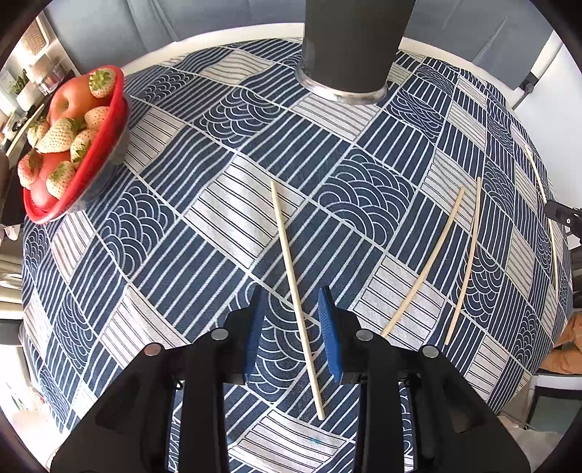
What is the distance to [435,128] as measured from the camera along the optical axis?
20.7cm

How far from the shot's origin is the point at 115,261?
15.6 cm

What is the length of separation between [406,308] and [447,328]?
52 mm

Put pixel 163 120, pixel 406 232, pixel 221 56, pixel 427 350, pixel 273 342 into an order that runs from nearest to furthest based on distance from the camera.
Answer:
pixel 427 350 → pixel 273 342 → pixel 406 232 → pixel 163 120 → pixel 221 56

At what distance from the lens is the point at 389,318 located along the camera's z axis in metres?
0.151

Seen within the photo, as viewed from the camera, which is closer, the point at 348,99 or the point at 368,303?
the point at 368,303

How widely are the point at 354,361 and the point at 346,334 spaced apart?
1.4cm

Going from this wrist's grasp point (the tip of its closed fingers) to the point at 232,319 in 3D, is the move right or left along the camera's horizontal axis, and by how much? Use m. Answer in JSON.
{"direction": "left", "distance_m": 0.024}

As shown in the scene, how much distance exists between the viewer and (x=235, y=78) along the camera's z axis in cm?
21.6

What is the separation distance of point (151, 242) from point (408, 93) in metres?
0.345

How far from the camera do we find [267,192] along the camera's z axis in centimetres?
17.6

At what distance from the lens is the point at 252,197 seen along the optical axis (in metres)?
0.174

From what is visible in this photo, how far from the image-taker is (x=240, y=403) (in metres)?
0.131

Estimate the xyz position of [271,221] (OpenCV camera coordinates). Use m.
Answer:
(-0.014, -0.012, 0.169)

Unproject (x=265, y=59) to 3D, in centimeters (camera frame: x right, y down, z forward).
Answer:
(-3.3, -24.1, 23.2)

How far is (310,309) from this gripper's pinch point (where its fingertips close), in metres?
0.031

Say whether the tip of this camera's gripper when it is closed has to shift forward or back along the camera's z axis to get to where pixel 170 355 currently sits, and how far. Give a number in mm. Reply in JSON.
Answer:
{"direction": "back", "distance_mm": 63}

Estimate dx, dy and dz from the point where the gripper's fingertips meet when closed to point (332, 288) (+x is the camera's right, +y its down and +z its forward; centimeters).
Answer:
(3.1, 0.2, 2.6)

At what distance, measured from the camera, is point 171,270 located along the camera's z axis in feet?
0.514

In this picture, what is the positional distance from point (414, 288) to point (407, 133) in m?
0.162

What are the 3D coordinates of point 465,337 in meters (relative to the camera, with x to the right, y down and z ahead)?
(0.164, 0.094, 0.144)

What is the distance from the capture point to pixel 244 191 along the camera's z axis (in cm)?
17.4

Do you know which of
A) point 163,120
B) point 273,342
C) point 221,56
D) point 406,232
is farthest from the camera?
point 221,56

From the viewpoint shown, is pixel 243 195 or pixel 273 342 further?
pixel 243 195

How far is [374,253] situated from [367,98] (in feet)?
0.572

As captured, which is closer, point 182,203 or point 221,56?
point 182,203

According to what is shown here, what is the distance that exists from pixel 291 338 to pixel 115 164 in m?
0.230
